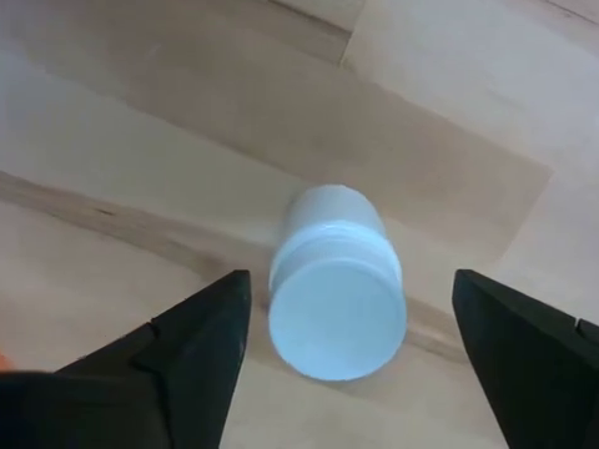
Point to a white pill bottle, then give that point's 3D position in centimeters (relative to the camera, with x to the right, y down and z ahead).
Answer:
(338, 316), at (1.0, 2.3, 10.1)

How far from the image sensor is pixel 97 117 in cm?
16.0

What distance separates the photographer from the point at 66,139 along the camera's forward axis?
0.162m

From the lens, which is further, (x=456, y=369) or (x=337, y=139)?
(x=456, y=369)

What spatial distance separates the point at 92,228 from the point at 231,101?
7.9cm

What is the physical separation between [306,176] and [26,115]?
0.360 feet

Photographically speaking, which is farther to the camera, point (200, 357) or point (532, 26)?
point (532, 26)

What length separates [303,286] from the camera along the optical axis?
9.9 cm

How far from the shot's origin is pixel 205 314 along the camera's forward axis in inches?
3.12

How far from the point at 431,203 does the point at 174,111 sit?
10.7 cm

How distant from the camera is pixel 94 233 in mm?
174

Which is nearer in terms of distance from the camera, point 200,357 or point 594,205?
point 200,357

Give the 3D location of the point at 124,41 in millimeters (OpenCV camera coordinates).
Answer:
(-64, -67, 151)

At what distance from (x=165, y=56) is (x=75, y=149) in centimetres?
5.1

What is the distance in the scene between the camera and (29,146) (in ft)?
0.538

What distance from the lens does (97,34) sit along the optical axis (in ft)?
0.494

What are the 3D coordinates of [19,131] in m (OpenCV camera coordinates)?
(-0.108, -0.036, 0.162)

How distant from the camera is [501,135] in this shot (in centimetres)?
15.4
